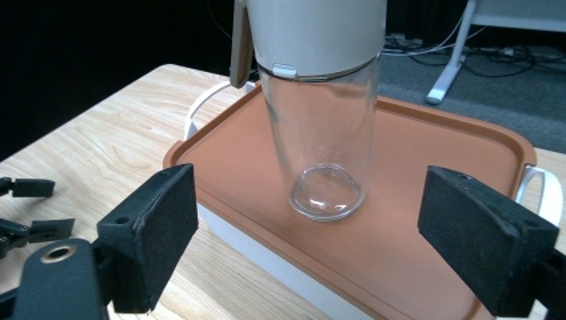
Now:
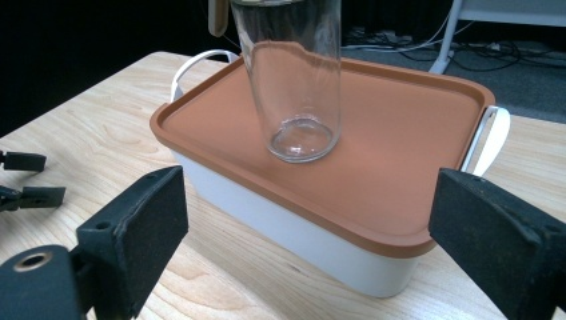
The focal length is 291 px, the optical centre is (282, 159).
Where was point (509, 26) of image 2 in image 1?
[523, 30]
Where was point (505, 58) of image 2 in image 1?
[518, 63]
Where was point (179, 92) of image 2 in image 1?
[193, 128]
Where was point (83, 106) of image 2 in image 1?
[91, 123]
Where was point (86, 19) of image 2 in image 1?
[94, 25]
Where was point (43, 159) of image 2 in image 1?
[52, 184]
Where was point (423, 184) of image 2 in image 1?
hidden
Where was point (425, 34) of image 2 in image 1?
[436, 37]
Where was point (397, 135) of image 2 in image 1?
hidden
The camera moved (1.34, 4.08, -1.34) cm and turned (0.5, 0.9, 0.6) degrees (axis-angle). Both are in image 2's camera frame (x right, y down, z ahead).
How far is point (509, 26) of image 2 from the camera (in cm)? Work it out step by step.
Match in image 1: (523, 30)
Lens distortion: small
Without the rotation = (523, 30) rotated by (-0.5, -0.9, -0.6) degrees = (513, 32)
Parallax in y = 32 - 26 = 6 px, too small to triangulate
Estimated depth ≈ 156.6 cm
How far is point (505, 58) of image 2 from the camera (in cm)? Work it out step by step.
Match in image 1: (518, 63)
Lens distortion: small
Without the rotation = (518, 63) rotated by (-0.5, -0.9, -0.6) degrees = (509, 65)
Parallax in y = 65 - 58 = 7 px, too small to triangulate
Estimated depth ≈ 153.7 cm
